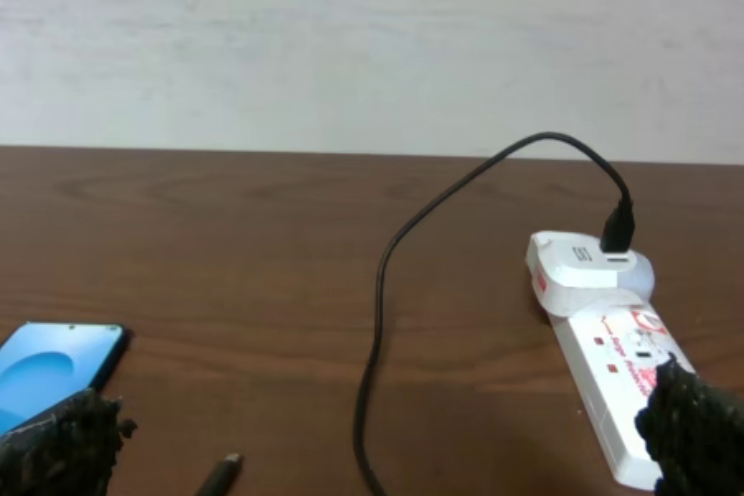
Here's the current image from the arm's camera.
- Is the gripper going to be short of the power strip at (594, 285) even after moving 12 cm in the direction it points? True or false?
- True.
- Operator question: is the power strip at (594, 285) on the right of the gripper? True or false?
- True.
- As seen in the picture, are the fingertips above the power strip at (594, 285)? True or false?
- False.
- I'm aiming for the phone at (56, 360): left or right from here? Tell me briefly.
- Measured against the claw, the phone at (56, 360) lies left.
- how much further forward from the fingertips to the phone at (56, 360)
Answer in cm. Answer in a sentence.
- In the pointing direction, the distance still to close between the jaws and the phone at (56, 360) is 18.6 cm.
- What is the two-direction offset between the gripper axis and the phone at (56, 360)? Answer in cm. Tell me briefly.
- Go 18.6 cm to the left and 12.8 cm down.
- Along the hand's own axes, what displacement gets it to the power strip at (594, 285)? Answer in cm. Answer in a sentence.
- The gripper should go 13.9 cm to the right, 9.2 cm down and 21.4 cm forward.
